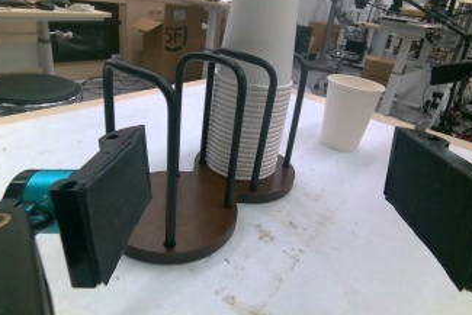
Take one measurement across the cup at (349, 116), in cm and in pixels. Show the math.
Physical size: about 10.7 cm
Opposite edges: (343, 149), (357, 77)
Size in the image = sqrt((357 - 343)^2 + (149 - 77)^2) = 73 px
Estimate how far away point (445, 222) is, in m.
0.08
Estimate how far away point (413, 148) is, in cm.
8.9
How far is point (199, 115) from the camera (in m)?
0.49
